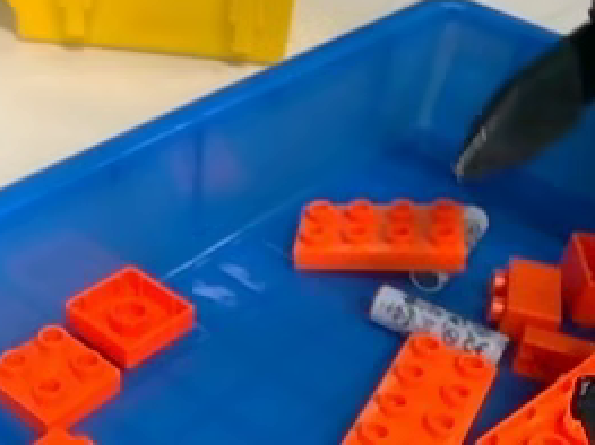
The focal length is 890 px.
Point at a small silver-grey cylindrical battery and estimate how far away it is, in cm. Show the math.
Pixel: (406, 315)
Edge pixels: (375, 300), (502, 355)
Size in the image = sqrt((502 - 375)**2 + (355 - 300)**2) = 138 px
Real size ~ 4.5 cm
Distance = focal length * real size / size in the image = 890 * 4.5 / 138 = 29.0 cm
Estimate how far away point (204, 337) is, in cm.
29.6
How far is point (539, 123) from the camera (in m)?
0.262
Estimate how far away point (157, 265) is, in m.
0.312
